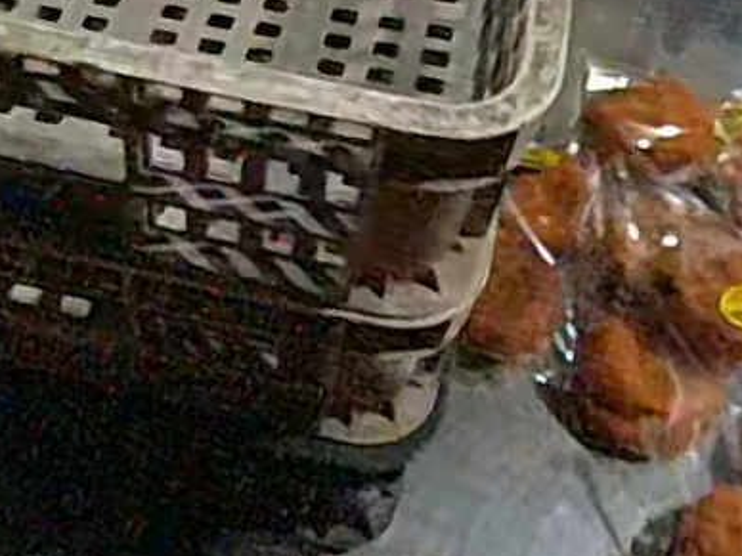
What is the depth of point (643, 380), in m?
0.728
